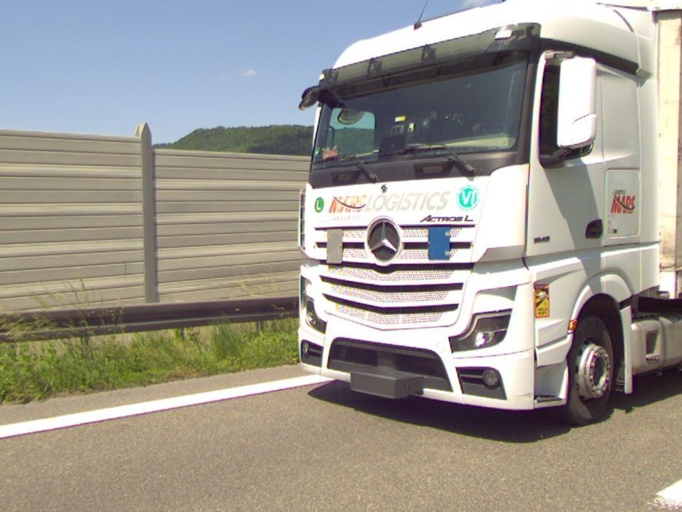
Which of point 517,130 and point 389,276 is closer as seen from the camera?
point 517,130

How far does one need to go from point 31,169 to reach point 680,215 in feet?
24.5

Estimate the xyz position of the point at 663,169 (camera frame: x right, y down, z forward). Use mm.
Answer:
(3017, -794, 7469)

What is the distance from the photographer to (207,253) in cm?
1122

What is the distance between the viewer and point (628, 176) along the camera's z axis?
6.96 metres

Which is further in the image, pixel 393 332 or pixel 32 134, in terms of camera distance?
pixel 32 134

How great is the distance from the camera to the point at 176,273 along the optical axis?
10.8 m

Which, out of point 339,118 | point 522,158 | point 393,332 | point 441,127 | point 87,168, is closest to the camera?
point 522,158

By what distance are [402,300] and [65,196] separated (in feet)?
17.1

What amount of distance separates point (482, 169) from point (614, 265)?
166 centimetres

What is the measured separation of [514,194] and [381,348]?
5.96 ft

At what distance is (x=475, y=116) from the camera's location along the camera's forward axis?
8.47 meters

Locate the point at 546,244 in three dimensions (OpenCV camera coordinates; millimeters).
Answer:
(1572, -88, 5996)

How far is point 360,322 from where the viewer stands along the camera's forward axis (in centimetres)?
681

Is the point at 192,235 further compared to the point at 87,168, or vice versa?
the point at 192,235

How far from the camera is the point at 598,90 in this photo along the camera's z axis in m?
5.98

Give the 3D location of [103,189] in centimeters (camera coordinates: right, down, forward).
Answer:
(-332, -89, 982)

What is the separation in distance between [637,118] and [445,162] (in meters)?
2.12

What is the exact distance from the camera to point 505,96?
26.5 feet

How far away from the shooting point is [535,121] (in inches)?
235

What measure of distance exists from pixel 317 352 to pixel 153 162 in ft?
14.8

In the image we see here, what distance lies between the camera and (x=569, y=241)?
244 inches

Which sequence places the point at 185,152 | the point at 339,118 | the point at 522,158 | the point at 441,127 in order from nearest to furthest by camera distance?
the point at 522,158 < the point at 339,118 < the point at 441,127 < the point at 185,152
